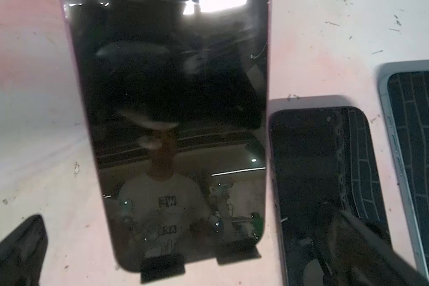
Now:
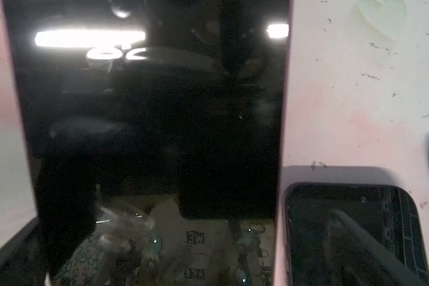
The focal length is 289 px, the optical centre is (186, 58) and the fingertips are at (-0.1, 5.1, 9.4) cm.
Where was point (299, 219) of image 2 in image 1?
[281, 136]
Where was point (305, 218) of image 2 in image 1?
[285, 135]
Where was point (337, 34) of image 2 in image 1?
out of view
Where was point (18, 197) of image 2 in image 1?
[37, 146]
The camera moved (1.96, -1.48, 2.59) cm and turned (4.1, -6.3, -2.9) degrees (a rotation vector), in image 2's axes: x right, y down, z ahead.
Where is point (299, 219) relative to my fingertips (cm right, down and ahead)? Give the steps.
In image 1: (281, 136)
Lens distortion: small, but non-square pixels can throw off triangulation
Depth ≈ 16.4 cm
Right of the camera ≈ 6.5 cm
Down from the camera ≈ 8.5 cm
From the fingertips = (right, down, depth) − fingertips = (6.5, 8.5, 16.4) − (-0.1, 5.1, 9.4) = (6.6, 3.4, 7.0) cm
Would closing now pinch that exact spot? no
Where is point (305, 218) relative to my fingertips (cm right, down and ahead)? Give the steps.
In image 1: (285, 135)
Lens distortion: small, but non-square pixels can throw off triangulation
Depth ≈ 16.4 cm
Right of the camera ≈ 6.8 cm
Down from the camera ≈ 8.4 cm
From the fingertips = (right, down, depth) − fingertips = (6.8, 8.4, 16.4) − (-0.1, 5.1, 9.4) = (6.9, 3.3, 7.0) cm
Would closing now pinch that exact spot? no
